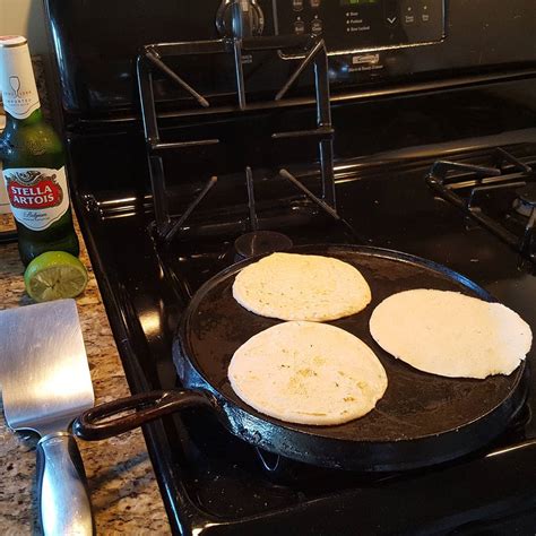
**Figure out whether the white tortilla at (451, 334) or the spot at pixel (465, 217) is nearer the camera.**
the white tortilla at (451, 334)

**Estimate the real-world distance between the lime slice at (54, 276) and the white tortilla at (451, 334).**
13.7 inches

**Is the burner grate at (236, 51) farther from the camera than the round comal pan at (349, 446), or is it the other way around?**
the burner grate

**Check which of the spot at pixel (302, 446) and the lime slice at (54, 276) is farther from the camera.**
the lime slice at (54, 276)

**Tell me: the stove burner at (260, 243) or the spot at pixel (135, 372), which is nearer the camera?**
the spot at pixel (135, 372)

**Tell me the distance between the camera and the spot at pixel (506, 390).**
32.5 inches

